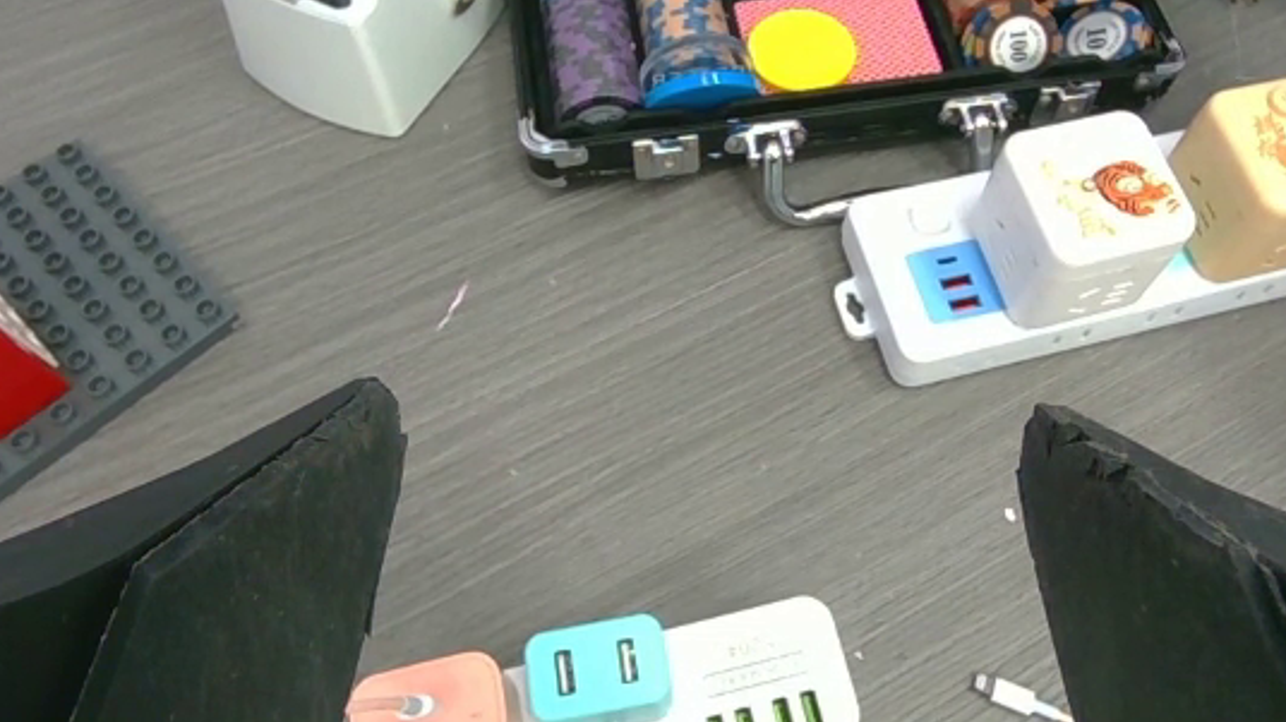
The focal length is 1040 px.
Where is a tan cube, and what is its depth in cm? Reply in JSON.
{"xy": [1280, 161], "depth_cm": 37.4}
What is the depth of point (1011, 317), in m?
0.402
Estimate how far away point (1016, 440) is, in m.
0.415
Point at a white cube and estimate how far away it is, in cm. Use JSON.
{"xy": [1080, 217], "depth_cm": 36.1}
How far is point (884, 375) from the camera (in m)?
0.426
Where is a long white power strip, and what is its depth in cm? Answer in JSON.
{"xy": [905, 221], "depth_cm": 42.7}
